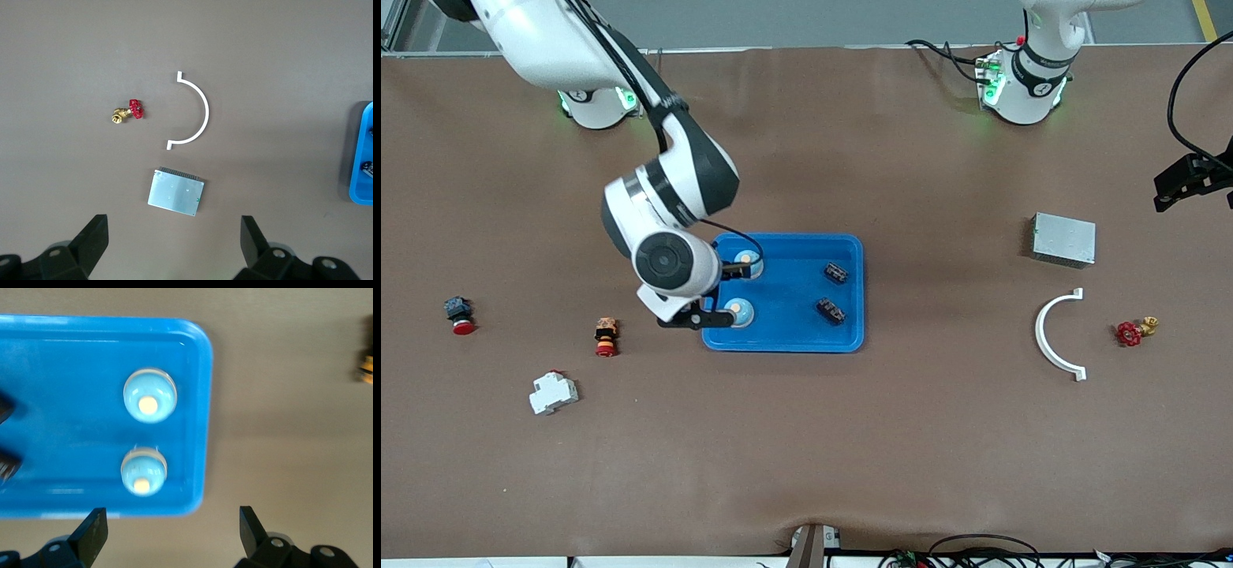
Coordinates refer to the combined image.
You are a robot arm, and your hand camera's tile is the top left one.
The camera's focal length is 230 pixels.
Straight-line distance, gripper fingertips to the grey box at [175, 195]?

approx 0.431 m

